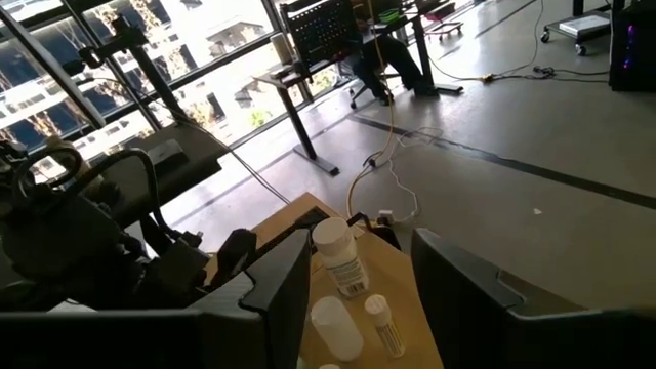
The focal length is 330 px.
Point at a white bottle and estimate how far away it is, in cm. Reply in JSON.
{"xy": [333, 239], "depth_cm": 33.6}
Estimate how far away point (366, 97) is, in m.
3.67
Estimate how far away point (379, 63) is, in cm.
314.0
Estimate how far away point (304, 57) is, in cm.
213.1
